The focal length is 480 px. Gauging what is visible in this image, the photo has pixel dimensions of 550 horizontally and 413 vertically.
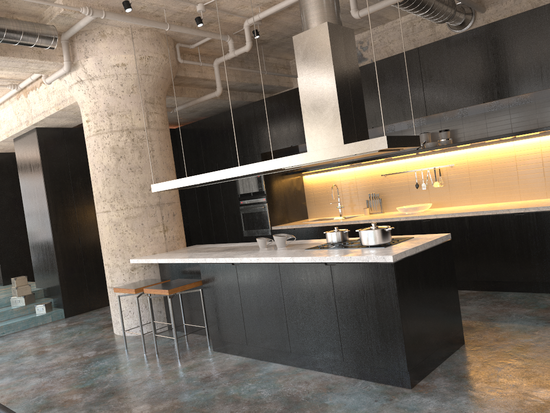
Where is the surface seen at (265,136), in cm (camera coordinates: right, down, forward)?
(-16, -113, 773)

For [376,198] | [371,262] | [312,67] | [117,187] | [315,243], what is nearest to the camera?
[371,262]

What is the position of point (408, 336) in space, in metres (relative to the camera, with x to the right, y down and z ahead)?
(0.94, 0.92, 3.37)

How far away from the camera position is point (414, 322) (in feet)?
11.3

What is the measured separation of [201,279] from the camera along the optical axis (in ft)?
16.4

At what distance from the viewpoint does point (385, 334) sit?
3.41m

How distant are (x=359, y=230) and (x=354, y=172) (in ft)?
13.4

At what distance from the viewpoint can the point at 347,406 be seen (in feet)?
10.5

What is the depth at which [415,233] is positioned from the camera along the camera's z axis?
6.14 metres

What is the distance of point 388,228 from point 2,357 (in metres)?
4.85

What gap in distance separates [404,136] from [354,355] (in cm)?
171

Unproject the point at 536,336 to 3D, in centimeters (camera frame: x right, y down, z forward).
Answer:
(219, 109, 398)

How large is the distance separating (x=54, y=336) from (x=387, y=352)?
16.0ft

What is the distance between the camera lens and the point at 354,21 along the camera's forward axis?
689 cm

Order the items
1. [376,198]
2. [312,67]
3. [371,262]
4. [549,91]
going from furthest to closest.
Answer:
[376,198], [549,91], [312,67], [371,262]

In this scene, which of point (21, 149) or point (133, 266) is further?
point (21, 149)

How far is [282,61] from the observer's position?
27.5 ft

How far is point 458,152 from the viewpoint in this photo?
666cm

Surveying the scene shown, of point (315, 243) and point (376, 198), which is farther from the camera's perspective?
point (376, 198)

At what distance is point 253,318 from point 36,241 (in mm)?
5222

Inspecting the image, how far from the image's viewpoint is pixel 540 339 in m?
3.91

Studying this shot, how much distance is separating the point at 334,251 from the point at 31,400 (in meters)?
2.92

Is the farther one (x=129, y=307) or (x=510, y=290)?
(x=129, y=307)
